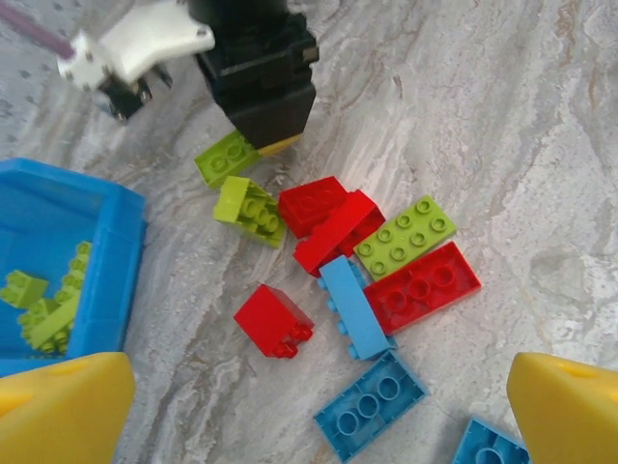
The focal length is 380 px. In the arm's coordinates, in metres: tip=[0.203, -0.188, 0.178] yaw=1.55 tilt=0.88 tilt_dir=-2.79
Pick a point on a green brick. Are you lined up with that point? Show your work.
Green brick: pixel (423, 226)
Spot straight below the gripper: (425, 373)
Error right in the picture ≈ 0.008 m
Error up in the picture ≈ 0.092 m
Picture right, in the arm's axes = (cos(yaw), sin(yaw)) = (cos(1.55), sin(1.55)) = (0.021, 1.000)
Picture up, in the arm's axes = (-sin(yaw), cos(yaw)) = (-1.000, 0.021)
Move = error right · picture right + error up · picture up = 0.008 · (0.021, 1.000) + 0.092 · (-1.000, 0.021) = (-0.092, 0.010) m
New position = tip + move = (0.203, -0.188) + (-0.092, 0.010) = (0.111, -0.178) m
Length of the move = √((-0.092)² + 0.010²) = 0.093 m
Lined up (within 0.02 m)? 0.093 ≥ 0.02, so no
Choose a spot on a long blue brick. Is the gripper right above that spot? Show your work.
Long blue brick: pixel (484, 444)
Spot straight below the gripper: (425, 373)
Error right in the picture ≈ 0.029 m
Error up in the picture ≈ -0.034 m
Picture right, in the arm's axes = (cos(yaw), sin(yaw)) = (cos(1.55), sin(1.55)) = (0.021, 1.000)
Picture up, in the arm's axes = (-sin(yaw), cos(yaw)) = (-1.000, 0.021)
Move = error right · picture right + error up · picture up = 0.029 · (0.021, 1.000) + (-0.034) · (-1.000, 0.021) = (0.035, 0.028) m
New position = tip + move = (0.203, -0.188) + (0.035, 0.028) = (0.238, -0.160) m
Length of the move = √(0.035² + 0.028²) = 0.045 m
Lined up (within 0.02 m)? 0.045 ≥ 0.02, so no
